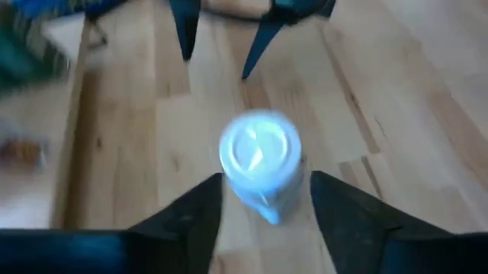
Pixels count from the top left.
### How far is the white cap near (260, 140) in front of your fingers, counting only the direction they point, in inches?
0.5 inches

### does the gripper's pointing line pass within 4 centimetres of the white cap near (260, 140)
yep

